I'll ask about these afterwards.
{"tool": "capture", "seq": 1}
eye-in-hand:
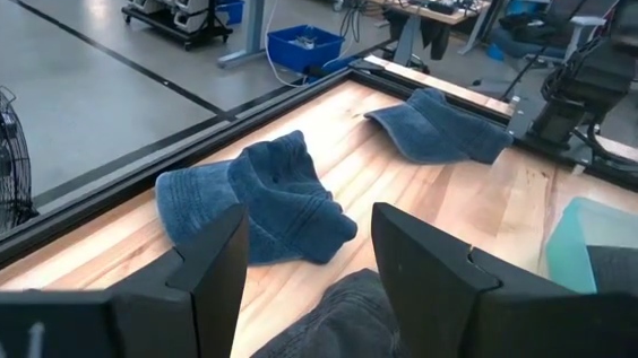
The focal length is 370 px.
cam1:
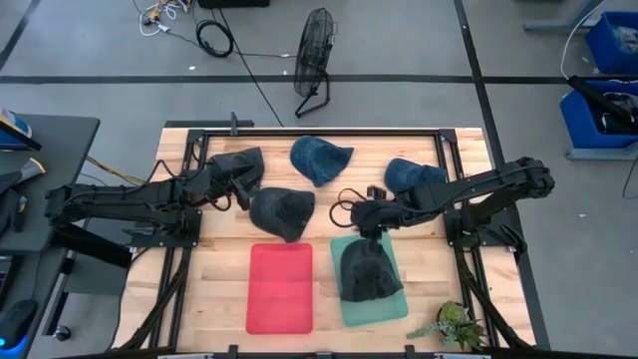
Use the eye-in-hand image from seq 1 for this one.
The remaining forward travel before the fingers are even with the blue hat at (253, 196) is 9.2 in.
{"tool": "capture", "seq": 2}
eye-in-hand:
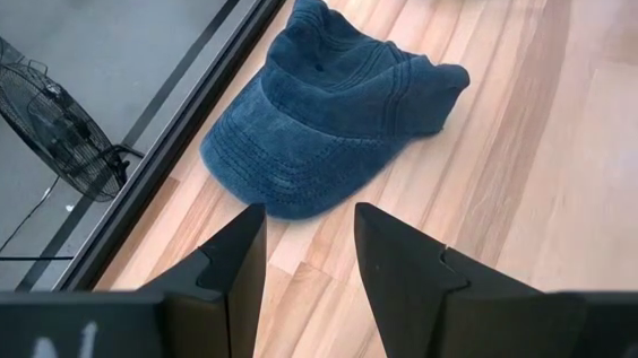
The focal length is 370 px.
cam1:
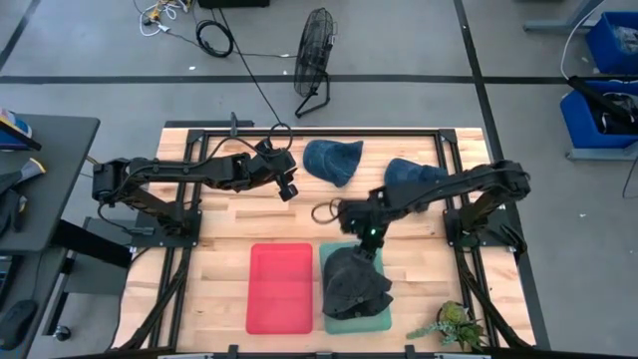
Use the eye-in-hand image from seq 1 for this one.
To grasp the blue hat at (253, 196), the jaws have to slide left.
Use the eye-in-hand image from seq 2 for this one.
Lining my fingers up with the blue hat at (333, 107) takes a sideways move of 1.2 in to the right.
